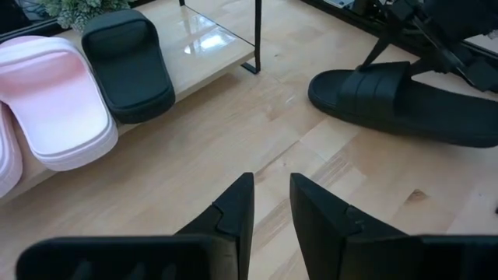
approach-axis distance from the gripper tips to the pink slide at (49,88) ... 20 cm
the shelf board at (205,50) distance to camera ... 38 cm
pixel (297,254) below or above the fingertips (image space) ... below
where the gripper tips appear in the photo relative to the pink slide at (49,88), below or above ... below
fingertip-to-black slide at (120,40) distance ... 31 cm
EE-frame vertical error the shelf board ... 6 cm up
